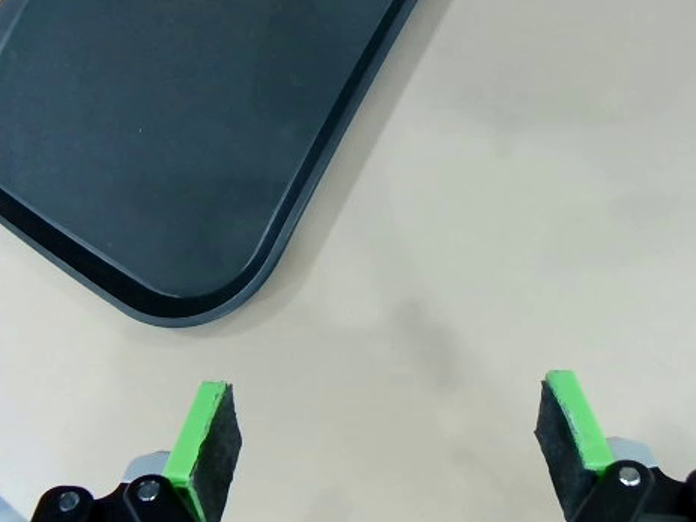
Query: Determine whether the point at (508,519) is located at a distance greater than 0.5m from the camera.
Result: nope
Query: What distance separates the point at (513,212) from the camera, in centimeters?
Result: 24.6
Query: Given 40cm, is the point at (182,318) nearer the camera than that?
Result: yep
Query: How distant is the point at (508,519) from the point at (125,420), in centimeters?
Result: 20.1
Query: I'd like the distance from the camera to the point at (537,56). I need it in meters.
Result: 0.250
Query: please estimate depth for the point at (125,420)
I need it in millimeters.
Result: 266
